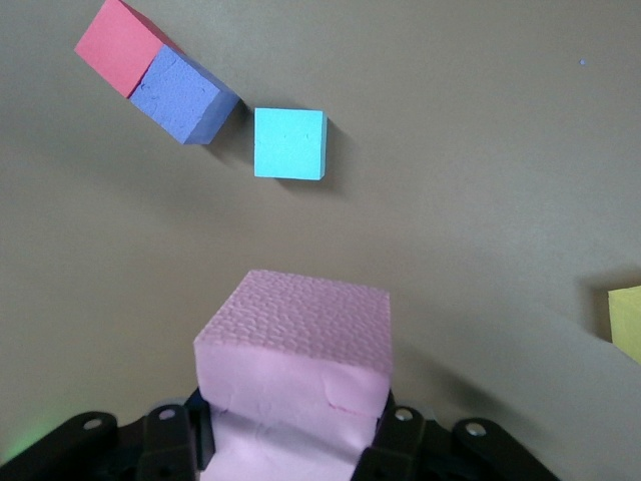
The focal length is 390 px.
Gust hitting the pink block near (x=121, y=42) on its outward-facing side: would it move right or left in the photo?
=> right
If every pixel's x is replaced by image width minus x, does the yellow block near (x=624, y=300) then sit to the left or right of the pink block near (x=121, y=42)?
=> left
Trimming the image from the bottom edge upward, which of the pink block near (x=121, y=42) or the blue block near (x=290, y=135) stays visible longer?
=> the pink block
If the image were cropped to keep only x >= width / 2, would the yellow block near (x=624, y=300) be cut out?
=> no
